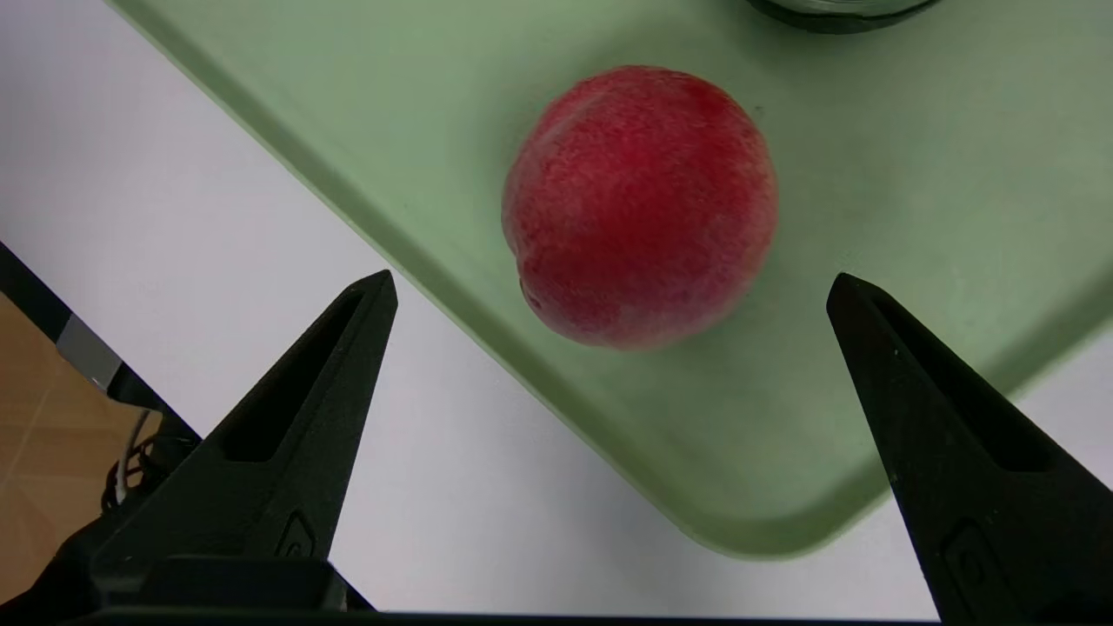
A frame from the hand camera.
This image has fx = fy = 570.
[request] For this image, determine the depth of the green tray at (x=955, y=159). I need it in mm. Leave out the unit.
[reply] 161
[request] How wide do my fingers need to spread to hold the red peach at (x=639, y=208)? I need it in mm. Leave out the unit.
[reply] 64
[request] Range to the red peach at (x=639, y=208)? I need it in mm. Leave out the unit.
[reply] 118
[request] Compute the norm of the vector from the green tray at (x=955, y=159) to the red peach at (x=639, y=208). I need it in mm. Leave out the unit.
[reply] 109
